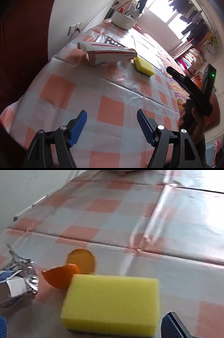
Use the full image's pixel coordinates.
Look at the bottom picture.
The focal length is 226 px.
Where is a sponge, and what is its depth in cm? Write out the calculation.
Position in the image: (111, 304)
Opposite edges: (63, 302), (160, 308)
Size in the image = sqrt((160 - 63)^2 + (308 - 302)^2) = 97 px
True size ≈ 8.9 cm
Distance from the camera = focal length * true size / size in the image = 226 * 8.9 / 97 = 20.7 cm
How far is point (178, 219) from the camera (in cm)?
34.7
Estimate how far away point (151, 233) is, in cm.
32.8
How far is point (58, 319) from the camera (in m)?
0.23
